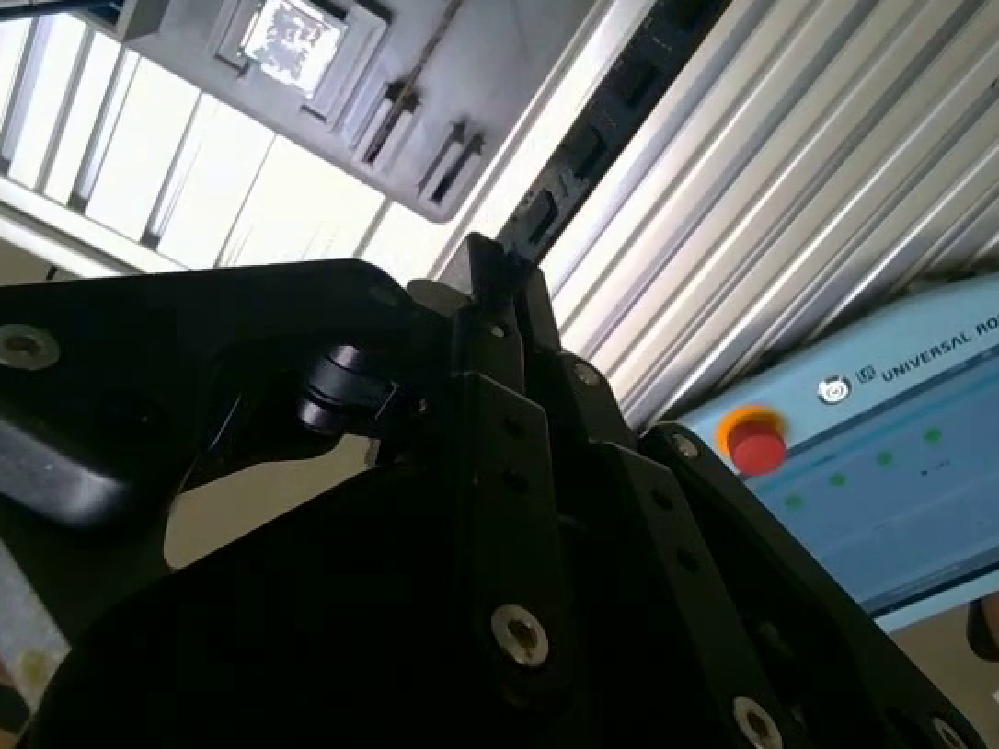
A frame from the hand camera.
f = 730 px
Question: How broad is the square silver processor chip at pixel column 293, row 37 in mm? Leave out the unit.
Answer: 36

